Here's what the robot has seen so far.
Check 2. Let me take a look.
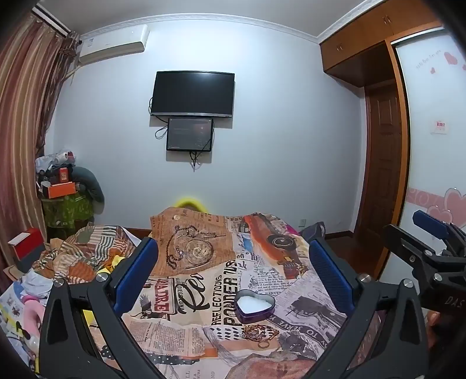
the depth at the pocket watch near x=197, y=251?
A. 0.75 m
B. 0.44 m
A
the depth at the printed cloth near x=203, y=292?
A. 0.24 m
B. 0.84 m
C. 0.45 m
C
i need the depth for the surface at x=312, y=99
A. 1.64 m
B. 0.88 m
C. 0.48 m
A
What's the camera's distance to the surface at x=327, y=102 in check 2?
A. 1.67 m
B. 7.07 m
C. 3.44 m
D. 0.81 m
A
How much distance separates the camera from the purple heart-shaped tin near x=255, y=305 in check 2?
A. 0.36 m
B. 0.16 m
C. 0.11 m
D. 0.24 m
A
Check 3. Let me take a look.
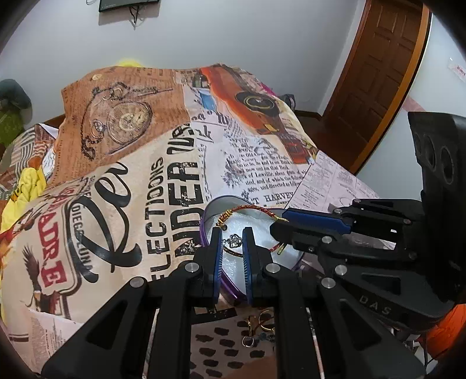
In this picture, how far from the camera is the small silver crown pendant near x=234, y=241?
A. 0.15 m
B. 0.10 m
A
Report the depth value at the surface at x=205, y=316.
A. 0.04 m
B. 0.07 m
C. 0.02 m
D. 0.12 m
D
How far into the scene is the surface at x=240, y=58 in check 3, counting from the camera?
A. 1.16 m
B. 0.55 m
A
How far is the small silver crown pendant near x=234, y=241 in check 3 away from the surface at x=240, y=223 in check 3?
0.02 m
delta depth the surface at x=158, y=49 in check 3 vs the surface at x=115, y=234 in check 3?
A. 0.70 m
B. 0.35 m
A
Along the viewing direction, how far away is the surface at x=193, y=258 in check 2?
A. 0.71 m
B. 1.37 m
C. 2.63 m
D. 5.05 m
A
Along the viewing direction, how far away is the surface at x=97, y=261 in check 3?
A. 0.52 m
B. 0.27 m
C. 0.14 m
C
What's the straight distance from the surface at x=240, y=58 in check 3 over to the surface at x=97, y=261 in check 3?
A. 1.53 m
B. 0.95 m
A
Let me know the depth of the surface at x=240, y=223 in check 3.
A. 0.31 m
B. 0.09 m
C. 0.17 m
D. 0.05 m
C
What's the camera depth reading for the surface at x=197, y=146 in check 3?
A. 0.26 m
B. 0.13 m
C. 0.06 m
A
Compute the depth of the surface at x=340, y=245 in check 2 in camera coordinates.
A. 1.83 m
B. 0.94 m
A
